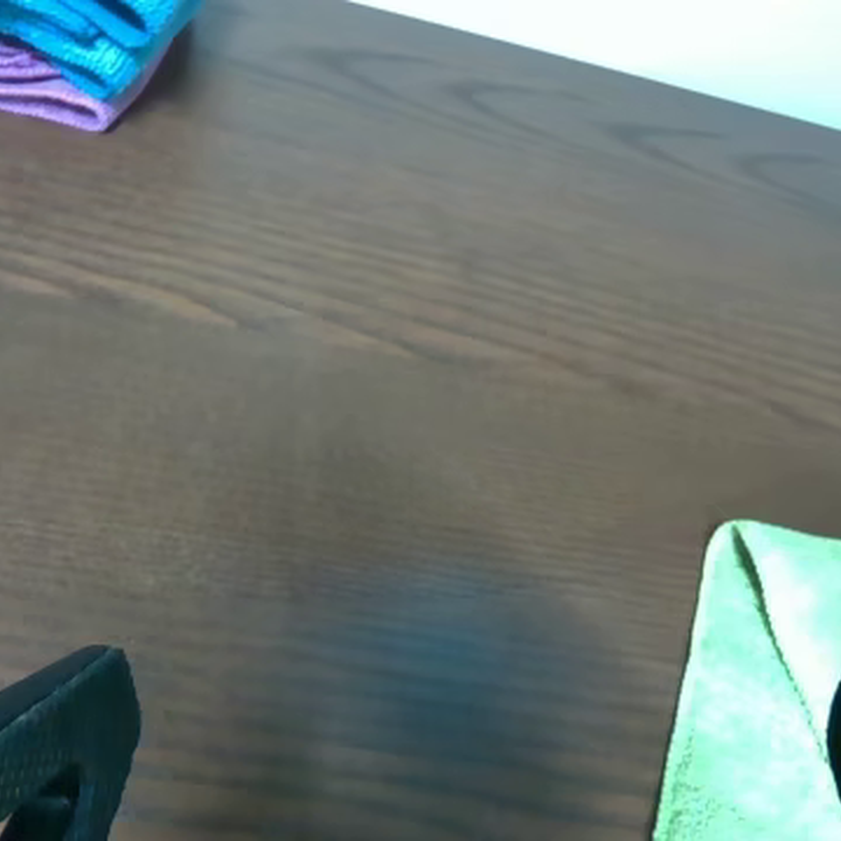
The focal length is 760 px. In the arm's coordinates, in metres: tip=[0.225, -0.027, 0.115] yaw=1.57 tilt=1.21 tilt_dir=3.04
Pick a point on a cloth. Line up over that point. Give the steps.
Cloth: at (811, 599)
Spot straight below the gripper: below the picture
Error right in the picture ≈ 0.158 m
Error up in the picture ≈ 0.100 m
Picture right, in the arm's axes = (cos(yaw), sin(yaw)) = (cos(1.57), sin(1.57)) = (0.001, 1.000)
Picture up, in the arm's axes = (-sin(yaw), cos(yaw)) = (-1.000, 0.001)
Move = error right * picture right + error up * picture up = 0.158 * (0.001, 1.000) + 0.100 * (-1.000, 0.001) = (-0.100, 0.158) m
New position = tip + move = (0.225, -0.027) + (-0.100, 0.158) = (0.125, 0.131) m
Distance to move = sqrt((-0.100)^2 + 0.158^2) = 0.187 m
Lined up before moving (within 0.02 m)? 0.187 >= 0.02, so no
